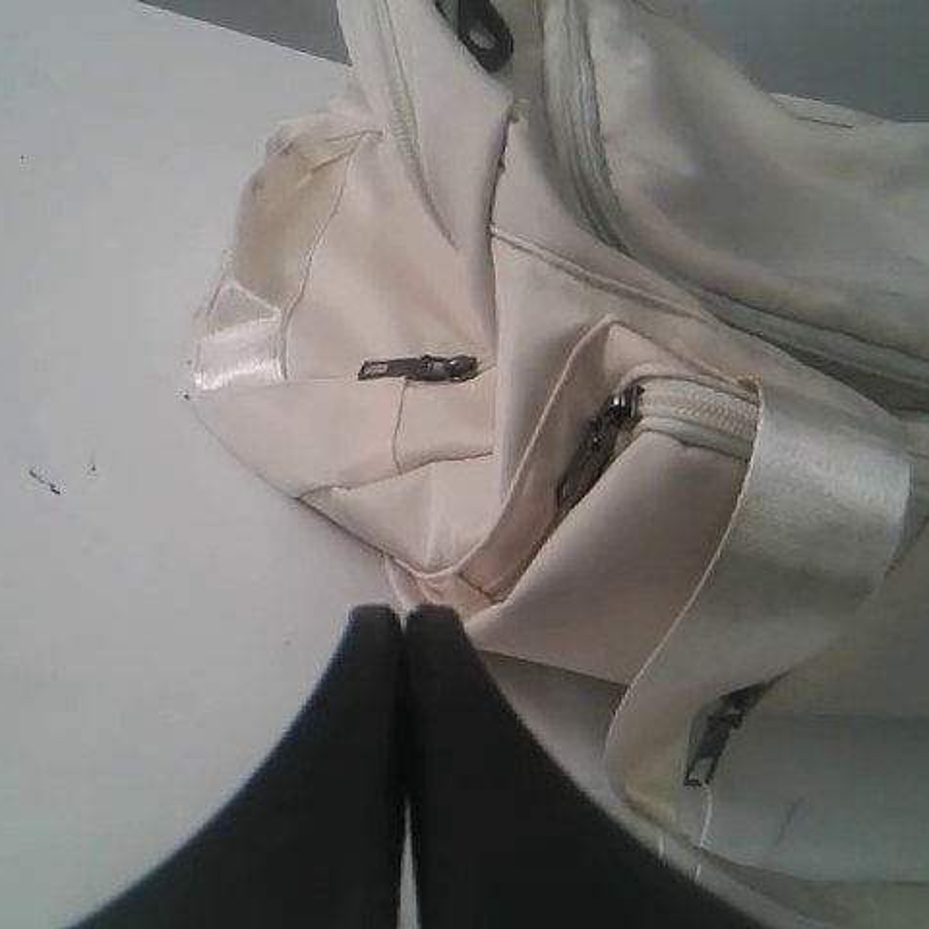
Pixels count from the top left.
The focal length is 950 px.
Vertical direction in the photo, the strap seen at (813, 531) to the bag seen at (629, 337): up.
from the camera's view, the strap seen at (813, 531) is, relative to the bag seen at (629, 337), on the right.
